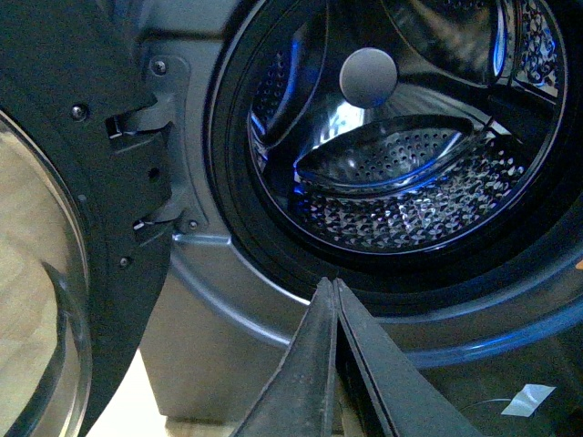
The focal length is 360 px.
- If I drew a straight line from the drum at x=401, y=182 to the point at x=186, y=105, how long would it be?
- 60.4 centimetres
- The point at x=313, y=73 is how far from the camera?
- 68.6 centimetres
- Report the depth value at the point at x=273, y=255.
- 37.9 centimetres
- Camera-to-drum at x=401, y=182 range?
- 79.4 centimetres
